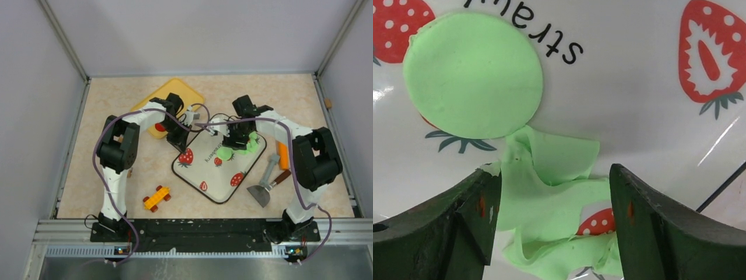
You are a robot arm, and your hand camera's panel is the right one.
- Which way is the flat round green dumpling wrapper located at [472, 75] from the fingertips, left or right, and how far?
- 3.8 cm to the left
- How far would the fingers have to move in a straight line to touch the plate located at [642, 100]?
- Roughly 6.5 cm
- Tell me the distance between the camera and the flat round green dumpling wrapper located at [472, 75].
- Roughly 14.3 cm
